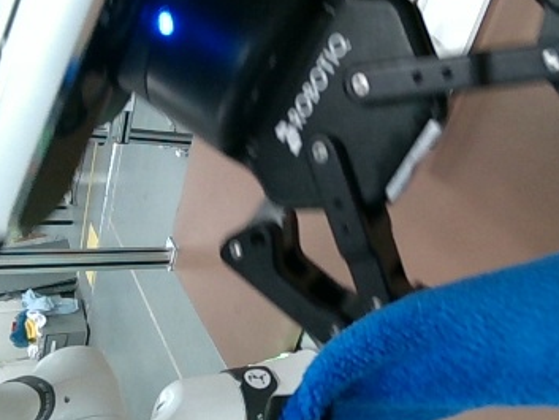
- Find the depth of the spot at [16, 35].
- 192 millimeters
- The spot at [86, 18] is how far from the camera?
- 189 millimeters
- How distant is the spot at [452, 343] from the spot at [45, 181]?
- 145 millimeters
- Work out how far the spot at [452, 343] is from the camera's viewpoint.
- 156 millimeters
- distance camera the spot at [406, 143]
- 217 millimeters
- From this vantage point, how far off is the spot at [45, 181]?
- 217 millimeters
